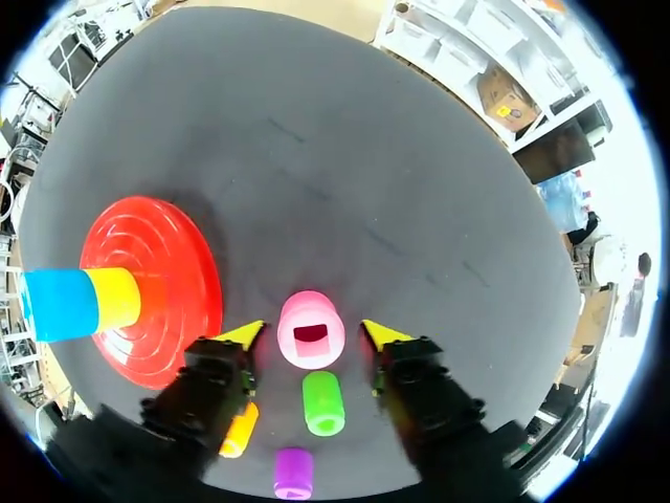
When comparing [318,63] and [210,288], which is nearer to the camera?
[210,288]

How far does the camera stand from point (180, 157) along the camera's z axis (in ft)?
0.52

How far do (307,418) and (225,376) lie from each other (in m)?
0.07

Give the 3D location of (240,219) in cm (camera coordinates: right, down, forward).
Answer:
(-6.2, -1.9, 16.0)

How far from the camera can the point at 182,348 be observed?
4.96 inches

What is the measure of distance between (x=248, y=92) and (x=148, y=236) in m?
0.16

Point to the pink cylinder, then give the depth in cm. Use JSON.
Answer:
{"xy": [311, 331], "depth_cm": 11.1}

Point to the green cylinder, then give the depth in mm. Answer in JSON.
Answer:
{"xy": [322, 402], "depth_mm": 111}

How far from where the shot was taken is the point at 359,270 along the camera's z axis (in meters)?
0.16

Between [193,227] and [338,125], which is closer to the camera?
[193,227]

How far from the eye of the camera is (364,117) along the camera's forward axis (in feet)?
0.58

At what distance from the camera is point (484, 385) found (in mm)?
163

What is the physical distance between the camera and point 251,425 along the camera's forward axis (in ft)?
0.40

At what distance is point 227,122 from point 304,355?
0.640 ft

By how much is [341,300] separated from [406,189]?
105 millimetres

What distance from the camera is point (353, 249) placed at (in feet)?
0.54

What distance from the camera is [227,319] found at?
152 millimetres

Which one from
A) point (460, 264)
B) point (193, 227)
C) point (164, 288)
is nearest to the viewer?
point (164, 288)

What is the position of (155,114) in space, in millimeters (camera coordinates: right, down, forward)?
(-184, -144, 160)
